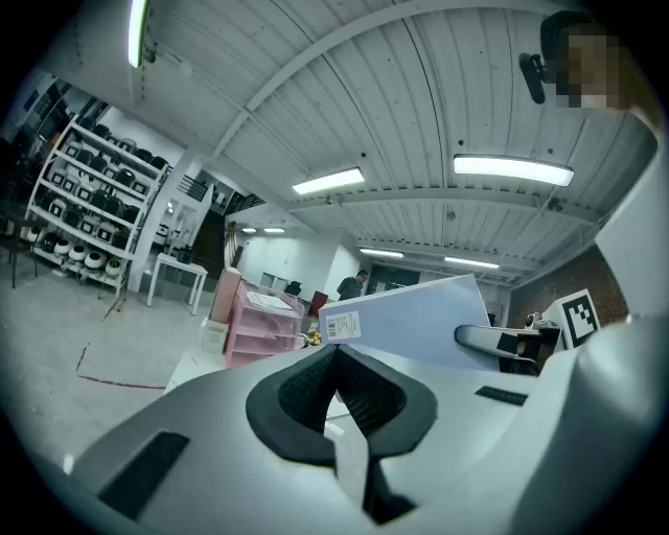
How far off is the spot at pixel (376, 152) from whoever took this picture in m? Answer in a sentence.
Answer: In camera coordinates, the spot at pixel (376, 152) has a depth of 1.7 metres.
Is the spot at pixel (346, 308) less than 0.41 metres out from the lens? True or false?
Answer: true
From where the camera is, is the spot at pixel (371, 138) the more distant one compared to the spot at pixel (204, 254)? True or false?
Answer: false
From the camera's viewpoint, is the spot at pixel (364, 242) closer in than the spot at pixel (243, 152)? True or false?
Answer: false
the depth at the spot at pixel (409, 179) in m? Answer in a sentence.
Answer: From where the picture was taken, the spot at pixel (409, 179) is about 1.9 metres away.
